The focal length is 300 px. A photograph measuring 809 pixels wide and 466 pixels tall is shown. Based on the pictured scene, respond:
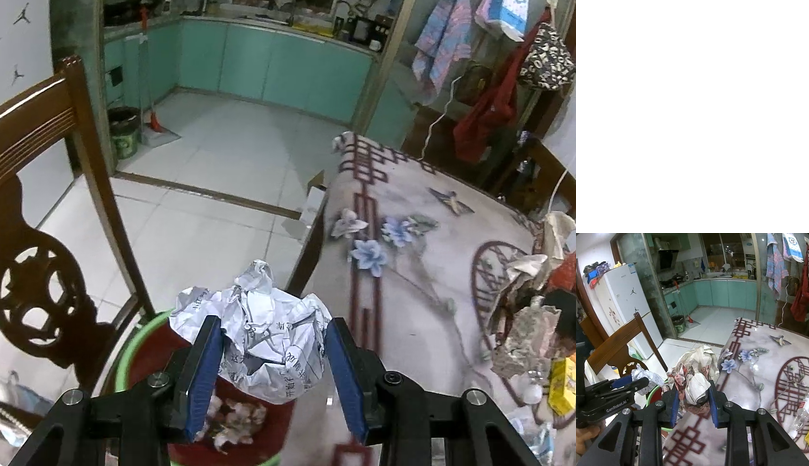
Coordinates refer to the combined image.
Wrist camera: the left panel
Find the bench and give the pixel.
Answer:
[423,275]

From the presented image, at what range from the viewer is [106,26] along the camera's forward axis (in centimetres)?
136.6

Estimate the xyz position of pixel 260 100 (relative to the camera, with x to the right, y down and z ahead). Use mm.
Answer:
(-236, -1199, 2458)

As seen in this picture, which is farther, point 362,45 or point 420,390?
point 362,45

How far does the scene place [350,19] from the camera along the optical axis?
85.50 inches

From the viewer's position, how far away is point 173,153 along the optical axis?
66.91 inches

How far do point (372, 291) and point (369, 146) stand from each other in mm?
400

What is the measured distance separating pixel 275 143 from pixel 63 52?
1.510m

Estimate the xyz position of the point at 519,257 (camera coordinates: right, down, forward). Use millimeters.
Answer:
(540, 52, 526)

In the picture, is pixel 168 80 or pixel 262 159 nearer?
pixel 262 159

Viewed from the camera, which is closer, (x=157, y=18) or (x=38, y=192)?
(x=38, y=192)

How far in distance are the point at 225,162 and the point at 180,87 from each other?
1302 millimetres

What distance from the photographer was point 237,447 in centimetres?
41.7

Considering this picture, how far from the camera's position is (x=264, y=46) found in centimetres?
208.5

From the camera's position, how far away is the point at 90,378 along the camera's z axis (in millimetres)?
396

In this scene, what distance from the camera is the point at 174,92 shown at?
2351 millimetres

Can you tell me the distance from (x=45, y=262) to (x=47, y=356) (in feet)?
0.479

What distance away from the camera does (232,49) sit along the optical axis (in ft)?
6.939
